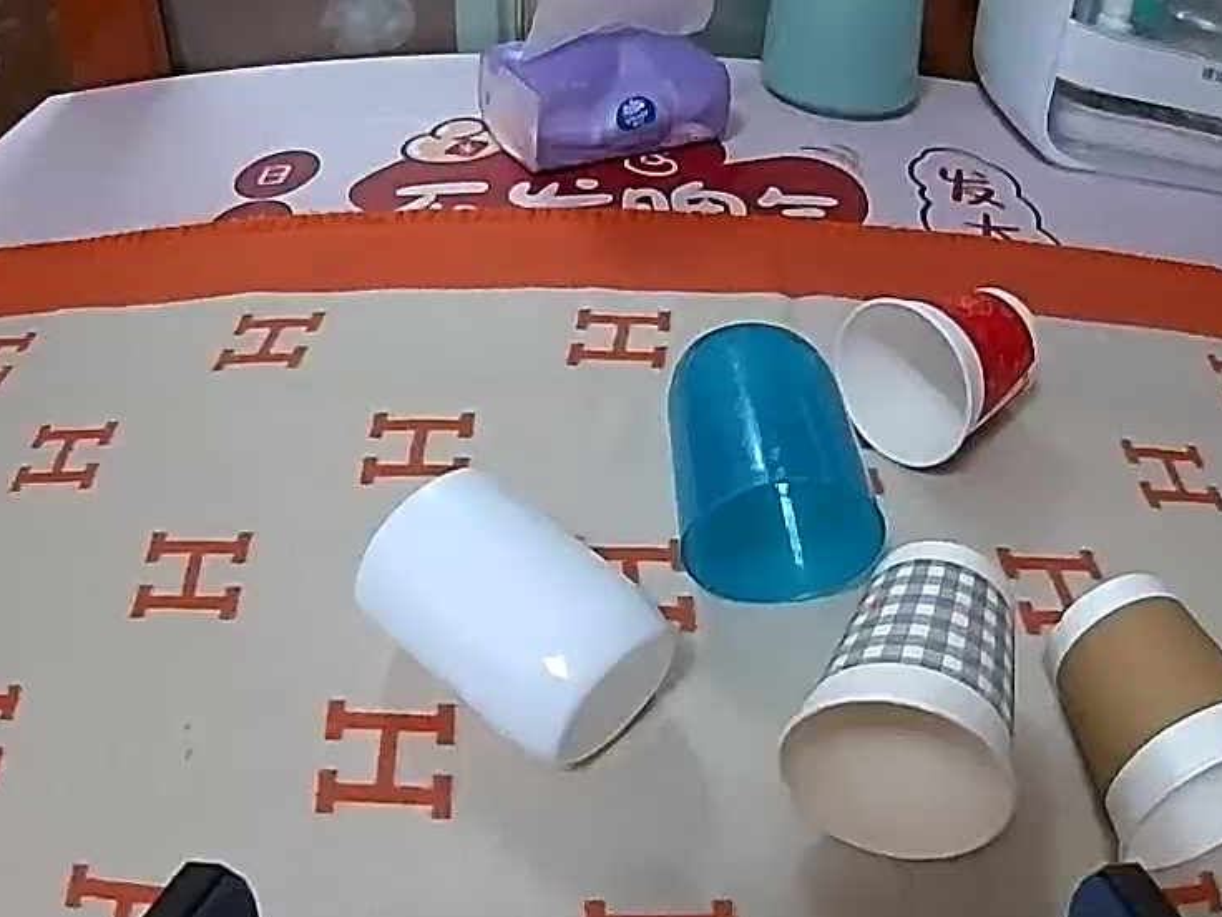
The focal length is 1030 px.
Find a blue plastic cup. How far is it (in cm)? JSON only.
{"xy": [767, 485], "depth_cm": 34.2}
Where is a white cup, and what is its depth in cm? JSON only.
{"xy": [513, 615], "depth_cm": 30.7}
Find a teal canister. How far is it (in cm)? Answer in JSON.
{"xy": [842, 17], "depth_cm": 59.7}
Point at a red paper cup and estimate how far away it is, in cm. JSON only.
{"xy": [937, 374], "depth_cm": 40.4}
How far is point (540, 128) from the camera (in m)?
0.553
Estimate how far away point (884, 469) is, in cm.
42.8
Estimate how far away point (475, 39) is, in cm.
74.6
